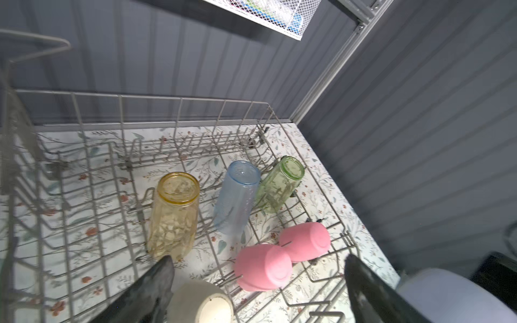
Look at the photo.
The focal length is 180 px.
A list sorted from nearest to farthest from the camera puts the blue cup @ (236, 200) before the beige cup @ (200, 303). Is that order correct or wrong?
wrong
Does a band rising from the image's bottom edge touch the beige cup @ (200, 303) before it touches the blue cup @ (236, 200)?
yes
